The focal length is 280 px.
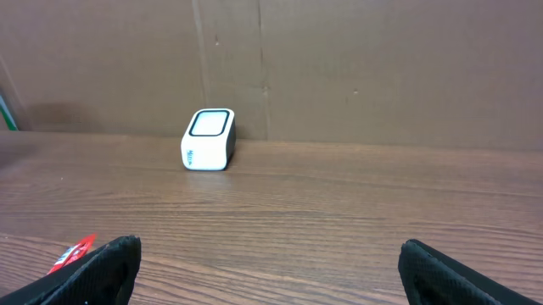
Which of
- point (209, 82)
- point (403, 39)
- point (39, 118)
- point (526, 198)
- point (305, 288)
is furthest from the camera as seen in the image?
point (39, 118)

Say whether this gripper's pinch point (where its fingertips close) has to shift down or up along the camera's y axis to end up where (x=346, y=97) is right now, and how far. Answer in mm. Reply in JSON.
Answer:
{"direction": "up", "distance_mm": 148}

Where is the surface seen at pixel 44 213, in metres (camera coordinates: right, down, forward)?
(-0.362, 0.099, 0.439)

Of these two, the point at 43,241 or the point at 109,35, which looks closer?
the point at 43,241

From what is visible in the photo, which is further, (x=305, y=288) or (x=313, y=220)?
(x=313, y=220)

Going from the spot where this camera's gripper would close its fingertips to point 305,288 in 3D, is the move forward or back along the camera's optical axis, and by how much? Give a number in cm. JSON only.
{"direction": "forward", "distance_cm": 19.6}

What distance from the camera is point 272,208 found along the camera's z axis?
1.372ft

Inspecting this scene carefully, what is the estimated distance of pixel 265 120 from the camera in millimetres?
642

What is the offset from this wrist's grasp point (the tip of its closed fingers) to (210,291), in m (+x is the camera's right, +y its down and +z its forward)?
(-0.062, 0.115, 0.199)

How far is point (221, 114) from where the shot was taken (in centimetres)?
57.4

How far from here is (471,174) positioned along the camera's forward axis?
472 millimetres

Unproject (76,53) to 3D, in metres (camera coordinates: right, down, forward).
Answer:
(-0.484, -0.246, 0.686)

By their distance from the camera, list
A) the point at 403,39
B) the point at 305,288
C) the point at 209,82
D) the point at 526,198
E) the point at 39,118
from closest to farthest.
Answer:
the point at 305,288, the point at 526,198, the point at 403,39, the point at 209,82, the point at 39,118

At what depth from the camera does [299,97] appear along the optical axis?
0.60 metres

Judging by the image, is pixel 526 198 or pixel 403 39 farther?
pixel 403 39

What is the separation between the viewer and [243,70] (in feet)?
1.98

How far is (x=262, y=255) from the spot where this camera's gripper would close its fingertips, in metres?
0.26

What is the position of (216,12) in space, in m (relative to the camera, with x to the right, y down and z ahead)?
(-0.108, -0.287, 0.563)

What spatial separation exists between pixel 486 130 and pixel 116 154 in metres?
0.79

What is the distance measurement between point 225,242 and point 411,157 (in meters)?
0.40

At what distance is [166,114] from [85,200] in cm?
29.9

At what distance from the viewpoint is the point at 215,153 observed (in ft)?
1.70

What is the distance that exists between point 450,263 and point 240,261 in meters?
0.29

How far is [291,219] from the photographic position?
1.296ft

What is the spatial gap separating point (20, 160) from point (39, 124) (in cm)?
24.4

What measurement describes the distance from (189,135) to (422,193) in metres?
0.42

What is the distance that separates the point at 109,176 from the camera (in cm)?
54.0
